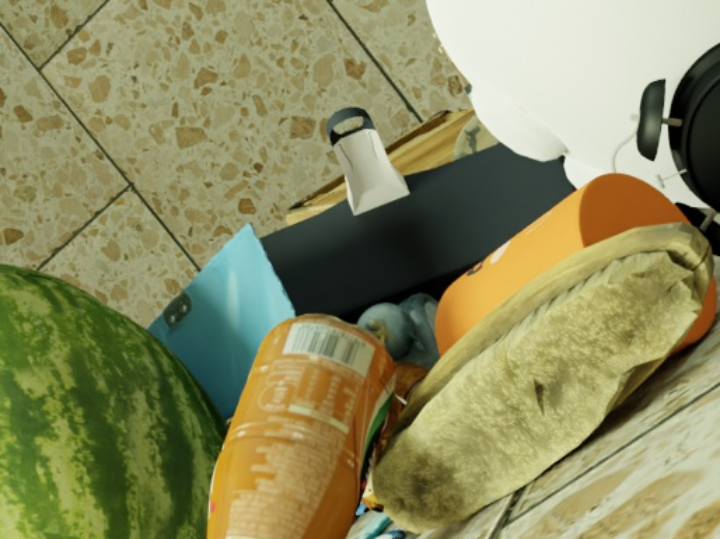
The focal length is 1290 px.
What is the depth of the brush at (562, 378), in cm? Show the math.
Edges: (383, 509), (703, 236)
Real size parallel to the image plane ~ 16.3 cm
Size in pixels = sqrt((703 - 383)**2 + (509 - 236)**2) = 421 px
Depth = focal length * real size / size in pixels = 1290 * 16.3 / 421 = 49.9 cm
